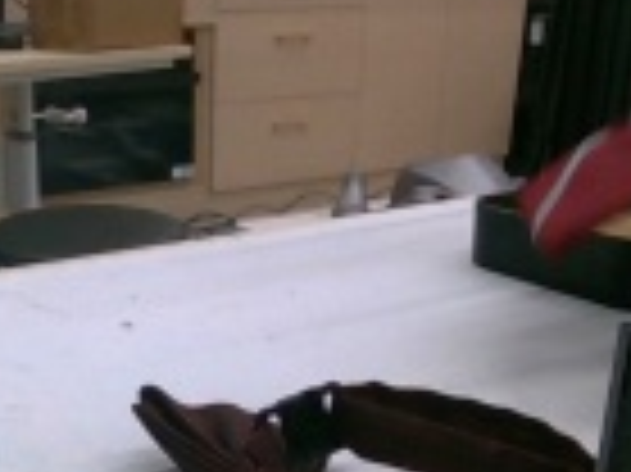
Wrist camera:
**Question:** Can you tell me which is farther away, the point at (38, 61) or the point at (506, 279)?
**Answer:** The point at (38, 61).

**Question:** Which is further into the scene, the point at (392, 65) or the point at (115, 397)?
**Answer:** The point at (392, 65).

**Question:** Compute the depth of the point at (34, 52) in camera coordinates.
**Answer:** ~1676 millimetres.

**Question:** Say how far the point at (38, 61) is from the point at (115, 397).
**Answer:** ~1335 millimetres.

